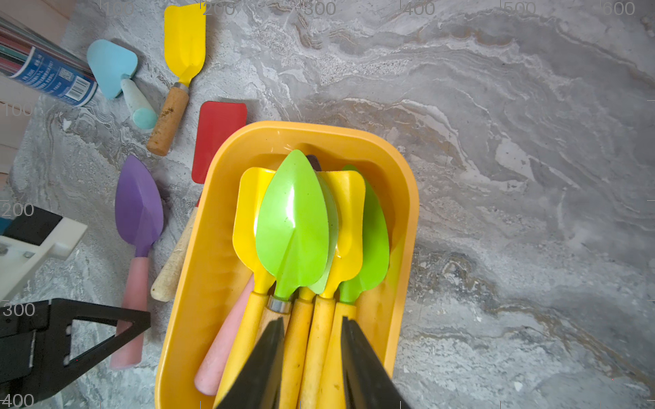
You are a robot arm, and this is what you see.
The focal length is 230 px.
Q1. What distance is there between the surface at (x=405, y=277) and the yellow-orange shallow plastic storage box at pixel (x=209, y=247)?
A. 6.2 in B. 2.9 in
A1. A

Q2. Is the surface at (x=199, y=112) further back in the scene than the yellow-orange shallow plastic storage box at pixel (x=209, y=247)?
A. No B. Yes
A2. B

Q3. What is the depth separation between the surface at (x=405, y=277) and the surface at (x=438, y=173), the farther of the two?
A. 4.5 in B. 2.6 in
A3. B

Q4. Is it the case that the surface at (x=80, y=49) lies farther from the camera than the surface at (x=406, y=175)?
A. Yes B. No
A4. A

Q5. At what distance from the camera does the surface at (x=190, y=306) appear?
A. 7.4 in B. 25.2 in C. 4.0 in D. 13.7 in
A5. A

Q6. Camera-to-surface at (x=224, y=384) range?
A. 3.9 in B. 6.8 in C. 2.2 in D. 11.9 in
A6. B

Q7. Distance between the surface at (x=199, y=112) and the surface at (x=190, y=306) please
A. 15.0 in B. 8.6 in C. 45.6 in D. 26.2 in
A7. B

